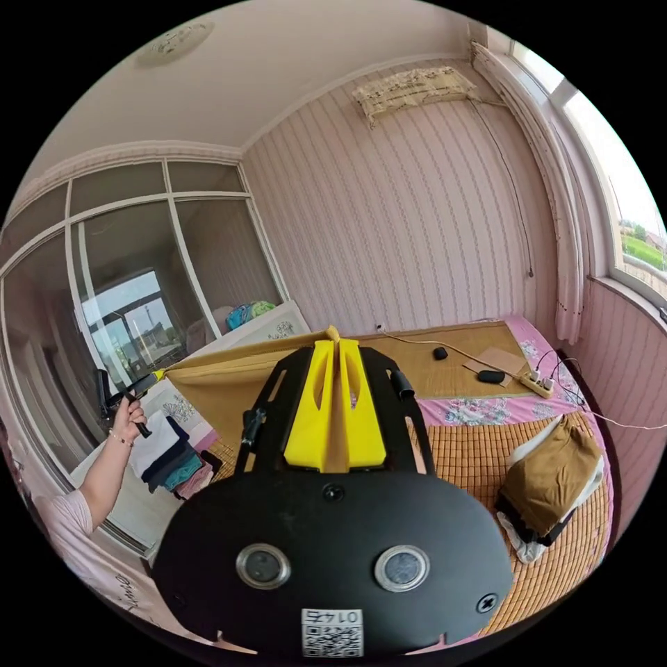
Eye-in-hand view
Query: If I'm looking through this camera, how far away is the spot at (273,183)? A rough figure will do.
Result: about 1505 mm
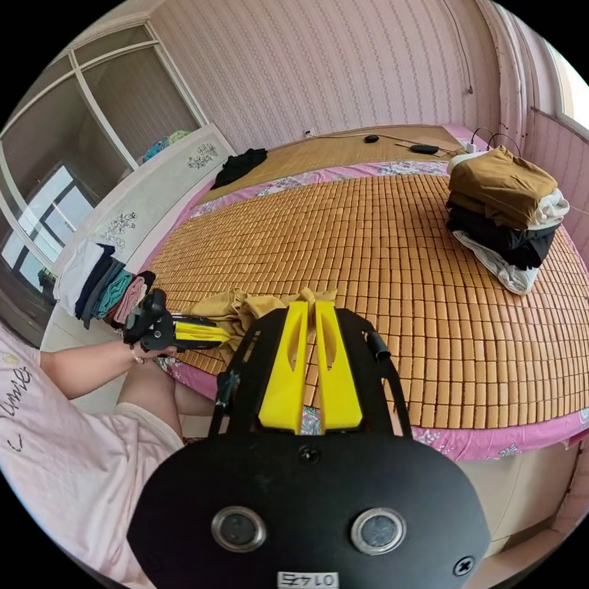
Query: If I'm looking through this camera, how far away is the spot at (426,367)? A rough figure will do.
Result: about 266 mm
